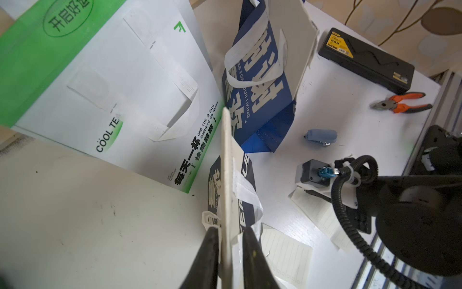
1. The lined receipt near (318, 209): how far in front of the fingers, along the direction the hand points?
About 18 cm.
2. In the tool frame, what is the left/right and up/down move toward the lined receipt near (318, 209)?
Right 19 cm, then down 18 cm.
